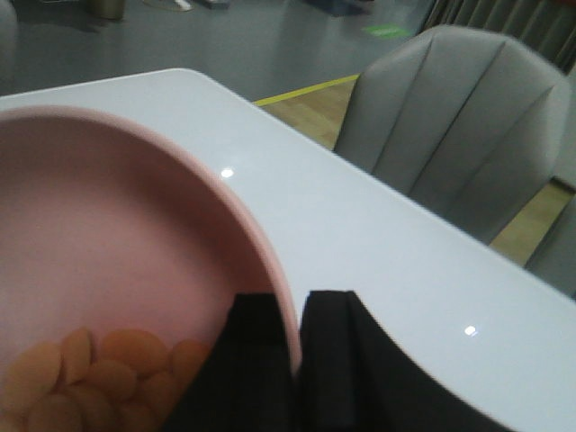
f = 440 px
Give the depth of the surface at x=469, y=382 relative to the camera.
Options: 42.8 cm | 138.6 cm | 77.0 cm | 23.8 cm
Answer: 42.8 cm
Is the distance from the camera to the surface at x=218, y=327 smaller than the distance from the camera to the surface at x=541, y=349?
Options: Yes | No
Answer: Yes
Please report the distance between the lens and the surface at x=259, y=405.
Options: 4.4 cm | 8.4 cm
Answer: 8.4 cm
The surface at x=516, y=113 vs the surface at x=121, y=382: how much deeper into the scene is the first?
Options: 166.8 cm | 366.9 cm | 75.8 cm
Answer: 75.8 cm
How far from the camera would you say the surface at x=93, y=157 is?
Options: 14.5 cm | 9.2 cm | 22.7 cm | 5.9 cm
Answer: 14.5 cm
